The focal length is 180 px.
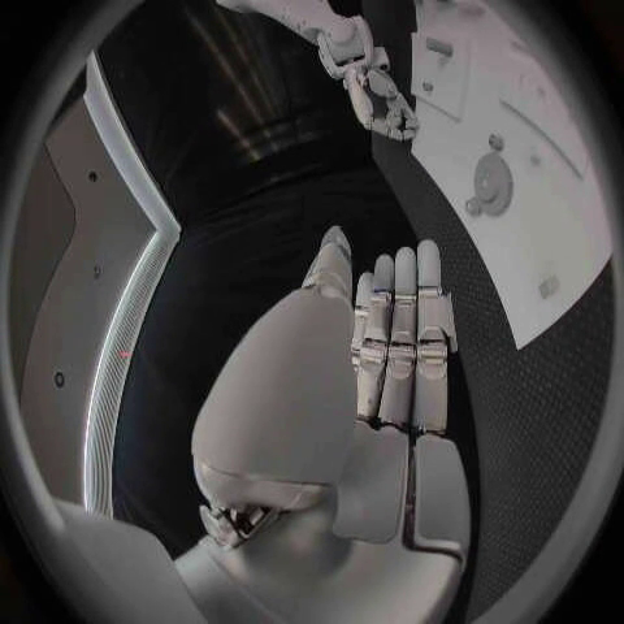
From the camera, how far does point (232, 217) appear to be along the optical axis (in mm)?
1381

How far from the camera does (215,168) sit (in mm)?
1211

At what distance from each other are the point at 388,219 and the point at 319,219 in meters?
0.426

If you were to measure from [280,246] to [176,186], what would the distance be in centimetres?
130.5

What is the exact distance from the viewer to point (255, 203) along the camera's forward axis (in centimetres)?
138.8

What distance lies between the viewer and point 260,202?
1374mm

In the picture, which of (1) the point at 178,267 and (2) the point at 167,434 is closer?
(2) the point at 167,434

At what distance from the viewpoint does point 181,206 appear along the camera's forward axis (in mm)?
1385

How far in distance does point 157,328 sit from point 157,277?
528 mm

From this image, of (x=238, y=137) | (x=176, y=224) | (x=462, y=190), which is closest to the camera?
(x=462, y=190)

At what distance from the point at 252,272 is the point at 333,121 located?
1077 mm

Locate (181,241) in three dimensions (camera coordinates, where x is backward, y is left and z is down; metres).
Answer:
(-1.495, 1.399, -0.596)

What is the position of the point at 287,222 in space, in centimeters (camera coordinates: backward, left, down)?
(-112.8, 18.1, -47.9)

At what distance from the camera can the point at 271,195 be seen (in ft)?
4.527

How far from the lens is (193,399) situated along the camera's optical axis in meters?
0.725

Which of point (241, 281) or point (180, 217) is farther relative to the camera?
point (180, 217)

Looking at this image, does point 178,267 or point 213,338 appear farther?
point 178,267

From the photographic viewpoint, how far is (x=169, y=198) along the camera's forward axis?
128.8cm

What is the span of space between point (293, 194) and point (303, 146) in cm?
33.3

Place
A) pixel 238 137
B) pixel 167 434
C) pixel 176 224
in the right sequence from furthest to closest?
pixel 176 224, pixel 238 137, pixel 167 434

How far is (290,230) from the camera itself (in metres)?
1.084

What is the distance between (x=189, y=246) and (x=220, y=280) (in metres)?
0.750

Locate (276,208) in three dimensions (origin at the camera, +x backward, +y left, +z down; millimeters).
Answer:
(-1253, 295, -633)
